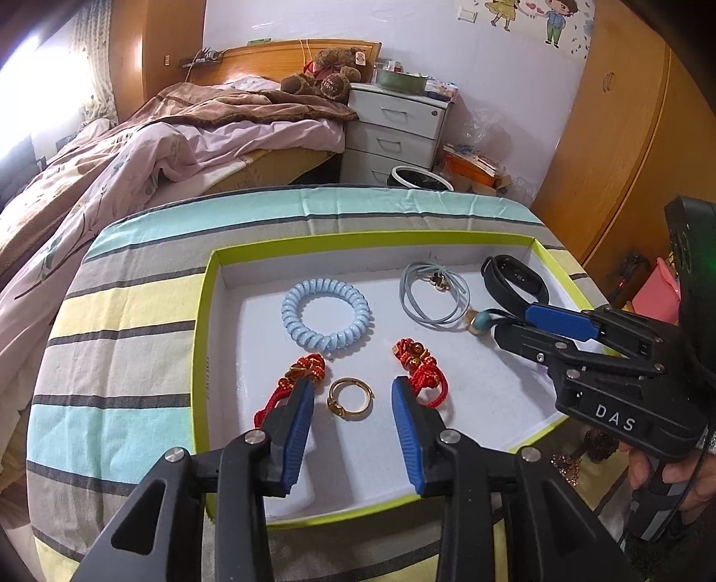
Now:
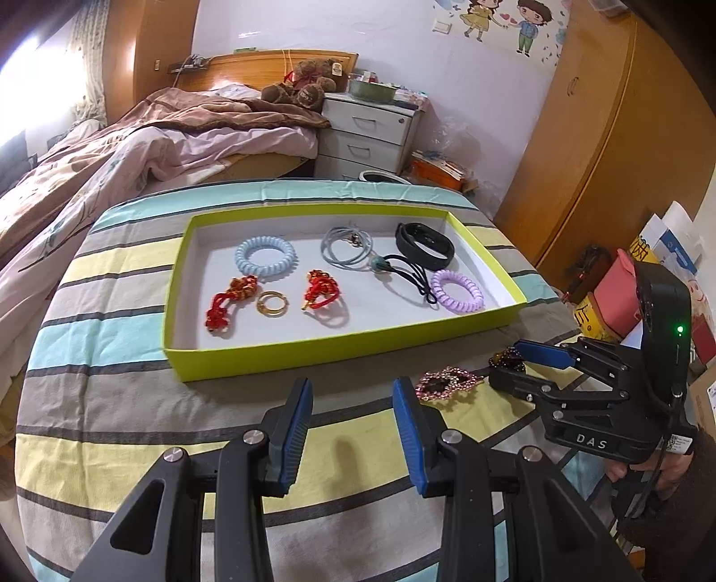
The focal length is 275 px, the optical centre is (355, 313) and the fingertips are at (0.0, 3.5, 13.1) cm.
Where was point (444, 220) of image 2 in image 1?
[529, 249]
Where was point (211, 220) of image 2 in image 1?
[243, 256]
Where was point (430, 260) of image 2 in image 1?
[525, 307]
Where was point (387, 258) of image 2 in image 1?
[489, 313]
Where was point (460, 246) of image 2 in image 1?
[550, 284]
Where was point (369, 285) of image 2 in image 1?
[475, 358]
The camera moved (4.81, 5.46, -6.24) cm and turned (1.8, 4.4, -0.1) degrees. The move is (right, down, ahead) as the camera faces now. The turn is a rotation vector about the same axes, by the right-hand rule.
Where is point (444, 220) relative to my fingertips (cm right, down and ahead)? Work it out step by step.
Match in image 1: (529, 249)
Lens distortion: too large to triangulate
Estimated depth ≈ 30.5 cm
Right of the camera ≈ 10.7 cm
Down from the camera ≈ -11.1 cm
From the fingertips = (right, down, depth) - fingertips = (10.7, -11.1, 30.5) - (0.0, 3.5, 13.1) = (10.7, -14.6, 17.4) cm
If I closed now, would that point be between the fingertips? no
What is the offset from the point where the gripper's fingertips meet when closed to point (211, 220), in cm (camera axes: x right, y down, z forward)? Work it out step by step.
Match in image 1: (243, 256)
Lens distortion: too large to triangulate
Estimated depth ≈ 22.0 cm
Right of the camera ≈ -13.3 cm
Down from the camera ≈ -8.6 cm
From the fingertips = (right, down, depth) - fingertips = (-13.3, -8.6, 22.0) - (0.0, 3.5, 13.1) = (-13.3, -12.1, 8.9) cm
If I closed now, would that point be between the fingertips? no
